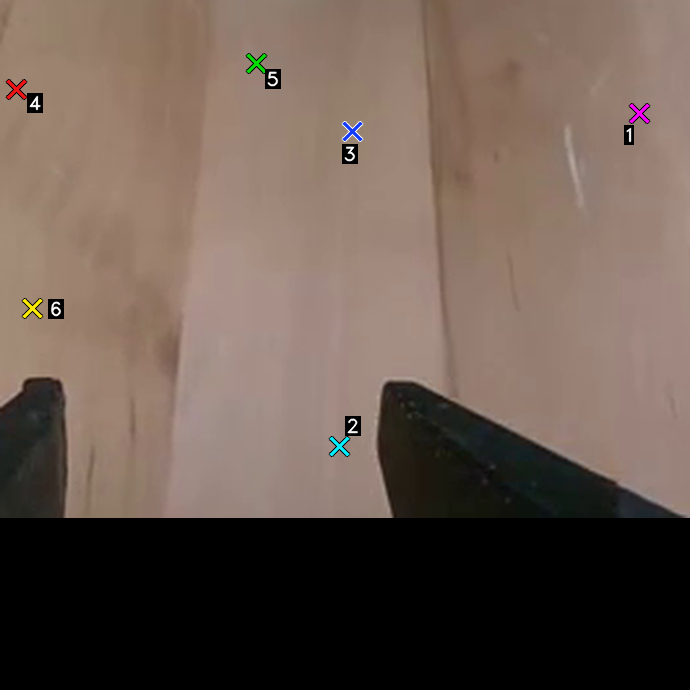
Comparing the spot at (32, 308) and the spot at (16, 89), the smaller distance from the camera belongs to the spot at (32, 308).
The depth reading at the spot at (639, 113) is 0.183 metres.
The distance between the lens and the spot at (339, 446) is 0.141 metres.
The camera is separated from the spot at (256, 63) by 0.179 metres.
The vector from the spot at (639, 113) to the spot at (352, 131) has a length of 0.056 metres.
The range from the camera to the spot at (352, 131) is 0.173 metres.
